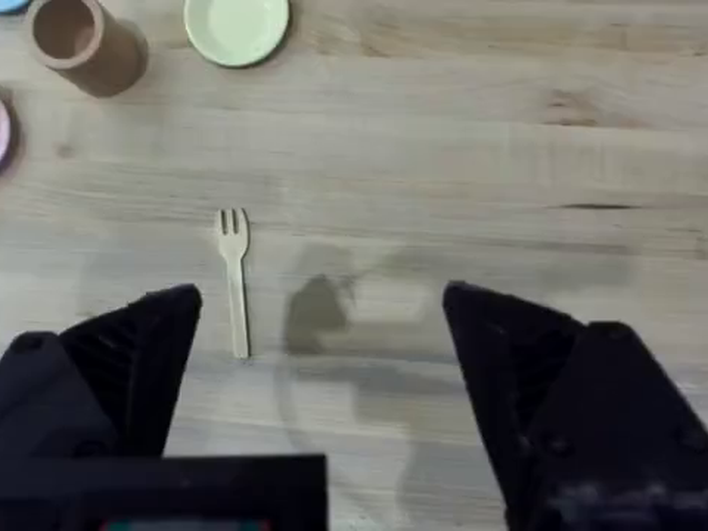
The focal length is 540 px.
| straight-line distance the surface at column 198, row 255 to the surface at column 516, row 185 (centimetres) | 24.2 |
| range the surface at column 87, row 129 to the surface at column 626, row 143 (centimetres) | 40.4 |
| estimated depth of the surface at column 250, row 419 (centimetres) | 40.0 |
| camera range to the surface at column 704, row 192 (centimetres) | 39.9 |
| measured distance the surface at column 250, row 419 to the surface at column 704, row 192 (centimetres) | 36.6 |
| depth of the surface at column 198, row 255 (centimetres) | 40.4 |
